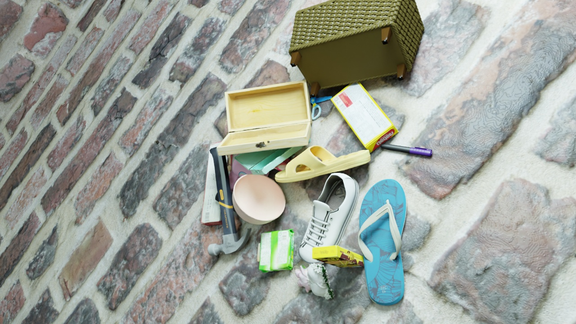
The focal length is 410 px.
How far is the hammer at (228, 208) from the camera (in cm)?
120.5
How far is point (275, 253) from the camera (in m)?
1.087
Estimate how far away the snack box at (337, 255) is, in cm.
93.6
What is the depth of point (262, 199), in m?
1.110
